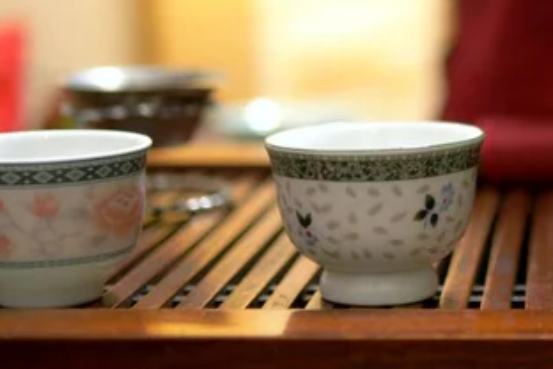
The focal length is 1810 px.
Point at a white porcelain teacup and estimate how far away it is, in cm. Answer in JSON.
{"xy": [376, 203], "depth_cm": 56.2}
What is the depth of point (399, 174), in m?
0.561
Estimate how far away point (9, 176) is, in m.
0.558
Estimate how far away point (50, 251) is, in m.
0.561
